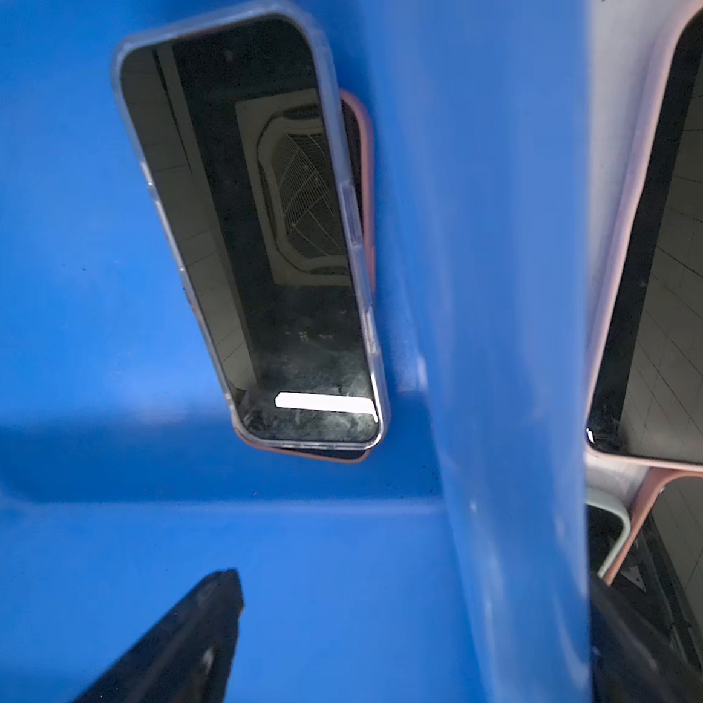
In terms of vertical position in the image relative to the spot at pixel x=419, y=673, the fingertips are further up.
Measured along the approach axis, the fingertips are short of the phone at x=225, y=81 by 85mm.
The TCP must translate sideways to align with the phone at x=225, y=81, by 56mm left.
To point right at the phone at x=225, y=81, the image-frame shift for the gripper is up.
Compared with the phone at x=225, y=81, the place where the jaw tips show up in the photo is lower.
